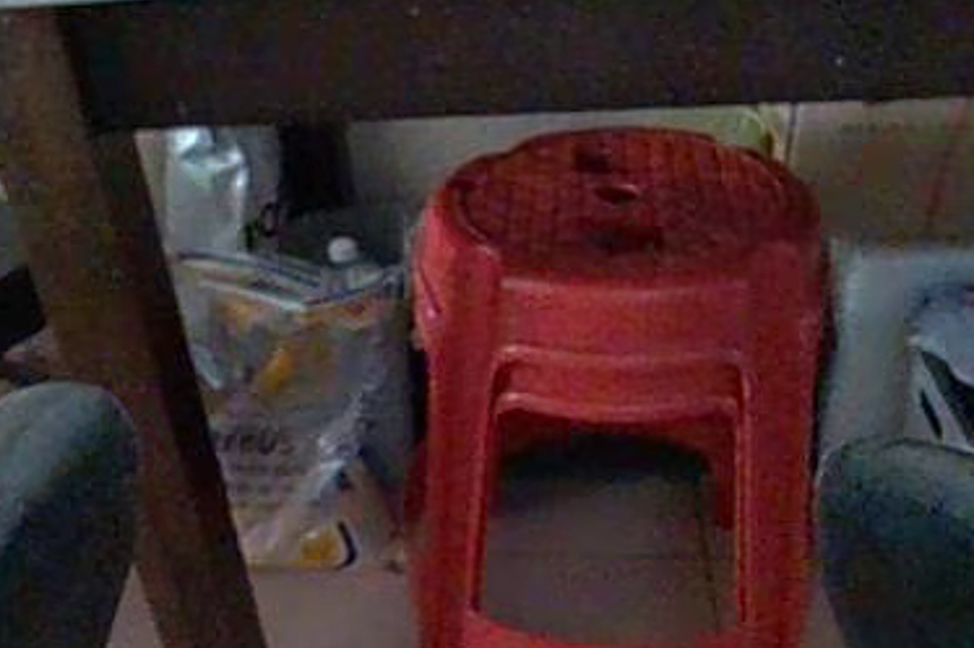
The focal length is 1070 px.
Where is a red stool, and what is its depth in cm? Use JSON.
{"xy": [621, 277], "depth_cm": 70.5}
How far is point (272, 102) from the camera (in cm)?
55.7
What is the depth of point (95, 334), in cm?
65.9
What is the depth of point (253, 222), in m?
1.126
